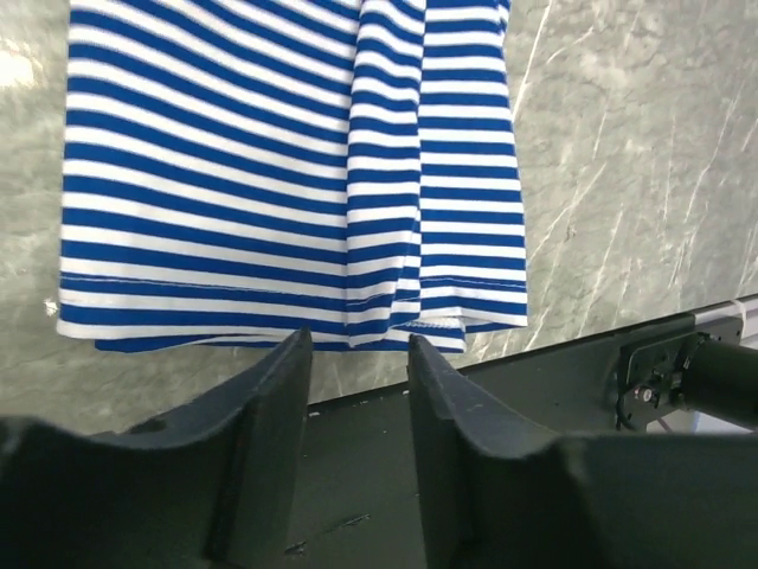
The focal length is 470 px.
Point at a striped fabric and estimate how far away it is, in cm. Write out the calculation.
Location: (286, 165)
Edge pixels: (64, 176), (516, 176)
Size in the image = 516 - 64 = 452 px
Real size: about 16.3 cm
Distance = focal length * real size / size in the image = 470 * 16.3 / 452 = 16.9 cm
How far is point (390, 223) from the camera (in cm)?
17.9
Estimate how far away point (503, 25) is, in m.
0.221
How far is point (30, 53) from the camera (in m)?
0.138
